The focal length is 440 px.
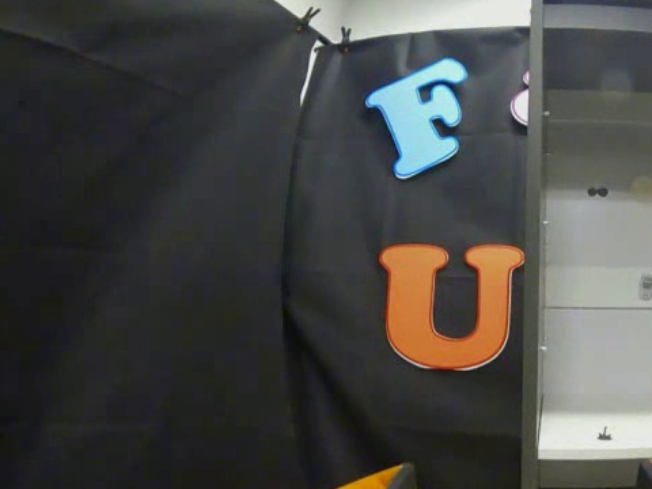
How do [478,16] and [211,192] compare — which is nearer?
[211,192]

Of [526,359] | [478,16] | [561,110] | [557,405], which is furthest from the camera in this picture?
[478,16]

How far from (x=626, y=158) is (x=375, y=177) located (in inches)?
23.19

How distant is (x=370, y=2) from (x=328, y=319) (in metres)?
1.674

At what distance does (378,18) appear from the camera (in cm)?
170.7

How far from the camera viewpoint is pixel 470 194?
0.928m

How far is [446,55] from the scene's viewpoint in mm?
1076

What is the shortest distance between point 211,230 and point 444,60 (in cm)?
75.6

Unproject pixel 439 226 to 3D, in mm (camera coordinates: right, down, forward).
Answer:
(249, -46, 937)

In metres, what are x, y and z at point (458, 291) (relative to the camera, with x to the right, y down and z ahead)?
(0.274, 0.111, 0.869)

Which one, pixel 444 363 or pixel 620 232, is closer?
pixel 620 232

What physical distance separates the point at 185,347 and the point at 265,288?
0.261 metres

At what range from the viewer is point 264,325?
1027 mm

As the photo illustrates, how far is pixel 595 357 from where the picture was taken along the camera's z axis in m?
0.564

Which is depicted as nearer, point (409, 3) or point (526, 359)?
point (526, 359)

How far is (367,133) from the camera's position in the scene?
1.097 m

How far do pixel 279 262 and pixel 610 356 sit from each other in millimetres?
786

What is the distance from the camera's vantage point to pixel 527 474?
0.352 meters

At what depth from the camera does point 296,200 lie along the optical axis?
111.9 centimetres

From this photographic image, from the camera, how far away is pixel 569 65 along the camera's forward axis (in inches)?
22.33

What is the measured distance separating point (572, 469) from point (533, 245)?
46.5 centimetres

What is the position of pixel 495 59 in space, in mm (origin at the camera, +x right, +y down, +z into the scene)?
(394, -575, 1012)

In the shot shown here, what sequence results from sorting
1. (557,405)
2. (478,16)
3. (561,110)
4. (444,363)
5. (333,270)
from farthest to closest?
(478,16) > (333,270) > (444,363) > (561,110) > (557,405)
